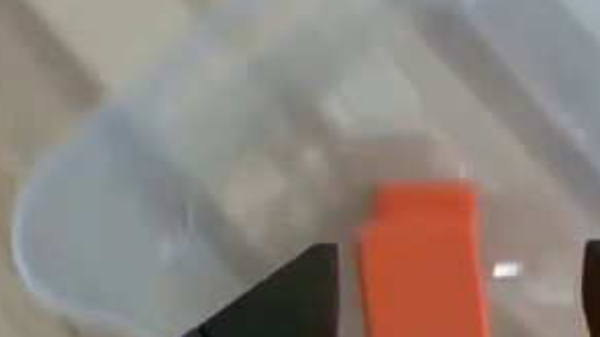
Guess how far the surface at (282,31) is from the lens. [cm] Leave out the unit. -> 22.6
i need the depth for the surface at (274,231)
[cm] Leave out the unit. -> 22.8
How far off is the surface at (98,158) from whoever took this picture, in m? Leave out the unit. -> 0.235
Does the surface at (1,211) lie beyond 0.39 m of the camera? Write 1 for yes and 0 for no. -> 0
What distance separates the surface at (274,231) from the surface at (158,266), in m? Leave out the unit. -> 0.041
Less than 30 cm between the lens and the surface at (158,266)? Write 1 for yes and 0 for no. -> 1
